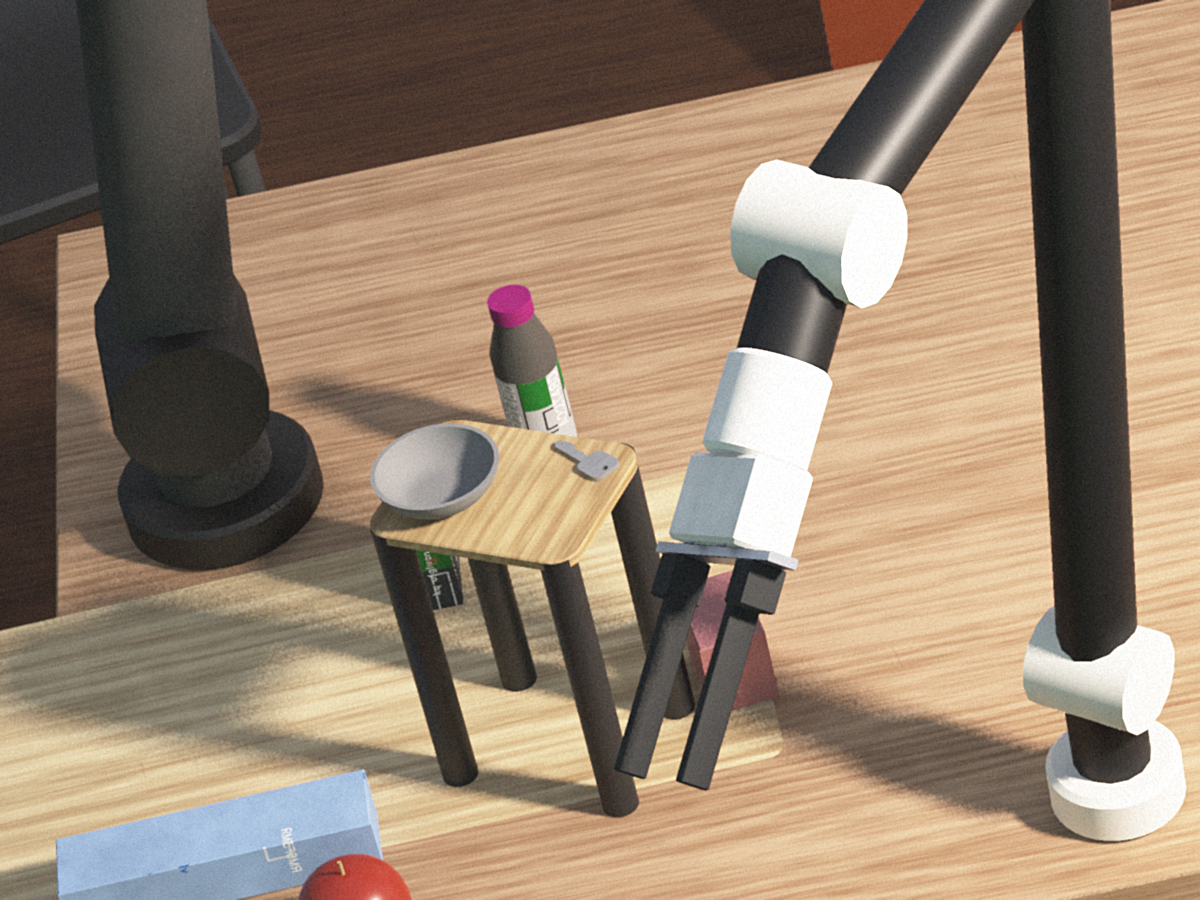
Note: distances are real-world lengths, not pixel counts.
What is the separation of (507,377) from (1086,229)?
638mm

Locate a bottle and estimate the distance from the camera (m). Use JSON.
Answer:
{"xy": [527, 365], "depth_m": 2.943}

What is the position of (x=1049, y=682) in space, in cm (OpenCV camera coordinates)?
(26.6, 13.8, 258.5)

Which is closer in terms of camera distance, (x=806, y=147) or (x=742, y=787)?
(x=742, y=787)

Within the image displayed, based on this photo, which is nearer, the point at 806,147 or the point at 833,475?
the point at 833,475

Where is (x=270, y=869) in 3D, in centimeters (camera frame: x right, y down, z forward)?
(-20.6, 26.2, 272.8)

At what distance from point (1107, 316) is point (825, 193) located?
11.51 inches

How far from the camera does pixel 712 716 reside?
2.176 meters

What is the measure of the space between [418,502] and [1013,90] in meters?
0.781

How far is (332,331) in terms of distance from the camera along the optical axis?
317.9 centimetres

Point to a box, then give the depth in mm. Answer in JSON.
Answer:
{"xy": [224, 845], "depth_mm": 2725}

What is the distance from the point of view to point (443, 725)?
2748 millimetres

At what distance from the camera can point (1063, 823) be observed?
2.652m

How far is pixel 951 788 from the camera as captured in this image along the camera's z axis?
2.700 meters

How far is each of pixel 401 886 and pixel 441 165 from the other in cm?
81.4

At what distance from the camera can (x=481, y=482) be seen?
2661mm

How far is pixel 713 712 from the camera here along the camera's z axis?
217.6 centimetres

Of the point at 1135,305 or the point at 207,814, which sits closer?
the point at 207,814

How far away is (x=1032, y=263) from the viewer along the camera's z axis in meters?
3.086
